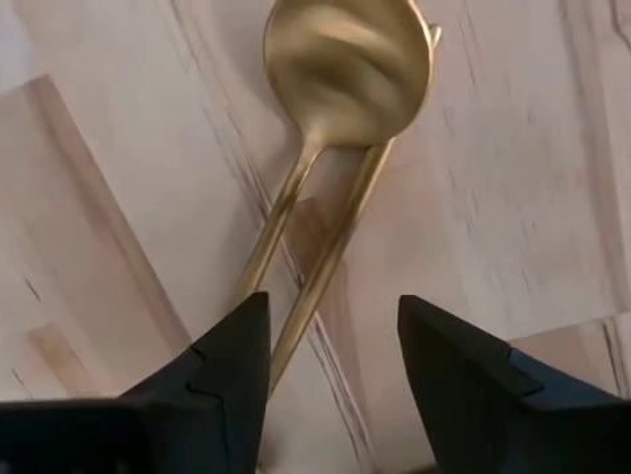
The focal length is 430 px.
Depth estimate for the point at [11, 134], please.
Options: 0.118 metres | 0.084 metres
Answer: 0.118 metres
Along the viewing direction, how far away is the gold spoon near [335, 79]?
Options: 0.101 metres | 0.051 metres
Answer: 0.101 metres
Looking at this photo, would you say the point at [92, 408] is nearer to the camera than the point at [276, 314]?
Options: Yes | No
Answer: Yes
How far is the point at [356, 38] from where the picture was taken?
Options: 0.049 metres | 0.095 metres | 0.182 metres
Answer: 0.095 metres
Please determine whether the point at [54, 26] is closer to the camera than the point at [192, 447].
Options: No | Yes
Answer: No
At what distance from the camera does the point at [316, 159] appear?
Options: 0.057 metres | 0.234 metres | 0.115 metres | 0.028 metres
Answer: 0.115 metres
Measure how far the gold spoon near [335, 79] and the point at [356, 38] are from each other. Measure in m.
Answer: 0.010 metres.
